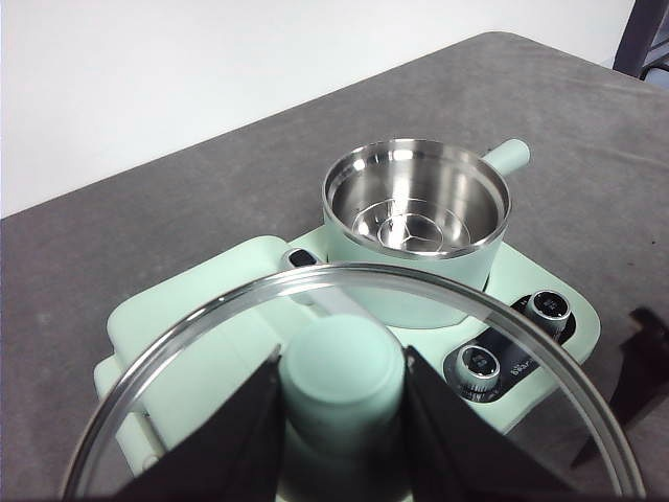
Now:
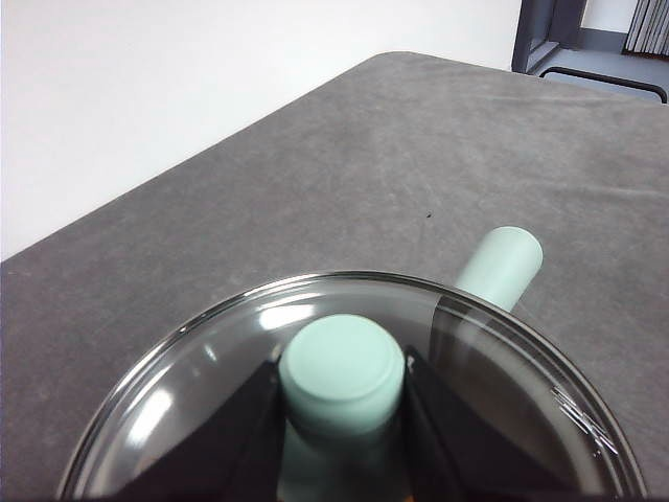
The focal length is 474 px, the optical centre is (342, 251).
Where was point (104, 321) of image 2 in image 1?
[285, 172]
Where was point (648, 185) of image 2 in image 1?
[652, 155]
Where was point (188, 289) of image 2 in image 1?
[332, 164]
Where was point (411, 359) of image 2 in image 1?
on the gripper
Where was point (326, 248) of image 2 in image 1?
hidden
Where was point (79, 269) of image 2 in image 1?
[270, 144]
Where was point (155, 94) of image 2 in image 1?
[326, 43]
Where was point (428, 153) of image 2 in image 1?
[502, 110]
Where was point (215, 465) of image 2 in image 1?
on the gripper
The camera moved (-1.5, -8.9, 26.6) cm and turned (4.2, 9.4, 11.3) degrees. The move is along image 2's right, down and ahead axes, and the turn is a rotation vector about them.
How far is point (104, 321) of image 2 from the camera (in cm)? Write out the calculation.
Match in image 1: (285, 172)
Lens distortion: small
Without the rotation = (285, 172) rotated by (-4.2, -9.4, -11.3) degrees = (194, 226)
Shift in y = 226 − 321 = -95 px
Pixels from centre = 226 − 251 = -25 px
Depth = (focal length × move down − pixels from centre × move ahead) ÷ shift = (474 × (-8.9) − (-25) × 26.6) ÷ (-95) = (-4218.6 − (-665)) ÷ (-95) = -3553.6 ÷ (-95) = 37.4 cm
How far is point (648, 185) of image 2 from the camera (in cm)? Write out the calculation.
Match in image 1: (652, 155)
Lens distortion: small
Without the rotation = (652, 155) rotated by (-4.2, -9.4, -11.3) degrees = (529, 151)
Shift in x = 529 − 648 = -119 px
Pixels from centre = 529 − 342 = 187 px
Depth = (focal length × move right − pixels from centre × move ahead) ÷ shift = (474 × (-1.5) − 187 × 26.6) ÷ (-119) = (-711 − 4974.2) ÷ (-119) = -5685.2 ÷ (-119) = 47.8 cm
